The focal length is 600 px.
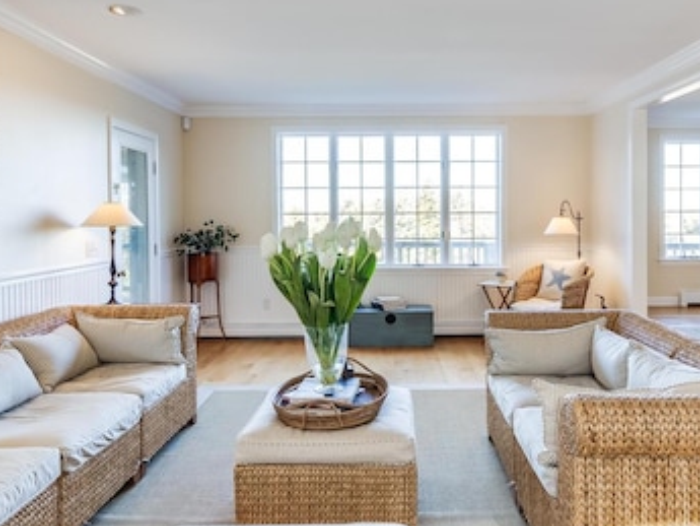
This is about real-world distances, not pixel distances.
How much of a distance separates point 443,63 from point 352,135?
6.46ft

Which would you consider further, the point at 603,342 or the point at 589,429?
the point at 603,342

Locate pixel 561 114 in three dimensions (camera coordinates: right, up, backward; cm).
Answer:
(222, 156, -611)

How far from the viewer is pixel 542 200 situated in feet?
20.4

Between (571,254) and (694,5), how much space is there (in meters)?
3.42

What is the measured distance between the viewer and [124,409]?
112 inches

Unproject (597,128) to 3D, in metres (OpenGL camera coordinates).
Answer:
(2.55, 1.38, -5.97)

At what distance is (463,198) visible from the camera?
6.31 metres

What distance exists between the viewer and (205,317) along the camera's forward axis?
6.36 meters

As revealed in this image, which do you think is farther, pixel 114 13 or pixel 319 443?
pixel 114 13

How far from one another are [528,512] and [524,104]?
4622 mm

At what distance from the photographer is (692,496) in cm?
171

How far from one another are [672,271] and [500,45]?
4.84 metres

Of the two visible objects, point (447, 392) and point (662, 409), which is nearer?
point (662, 409)

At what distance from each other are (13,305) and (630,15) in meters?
3.91

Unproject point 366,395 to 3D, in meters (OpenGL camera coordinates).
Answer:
(0.08, -0.57, -2.68)

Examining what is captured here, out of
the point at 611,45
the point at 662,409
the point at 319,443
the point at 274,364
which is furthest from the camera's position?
the point at 274,364

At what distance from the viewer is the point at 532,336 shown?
124 inches

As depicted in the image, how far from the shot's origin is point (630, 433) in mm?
1665

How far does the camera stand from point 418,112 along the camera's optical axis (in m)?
6.13

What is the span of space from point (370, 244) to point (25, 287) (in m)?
2.35

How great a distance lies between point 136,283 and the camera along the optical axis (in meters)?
5.26

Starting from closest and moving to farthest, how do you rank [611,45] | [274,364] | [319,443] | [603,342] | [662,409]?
[662,409], [319,443], [603,342], [611,45], [274,364]
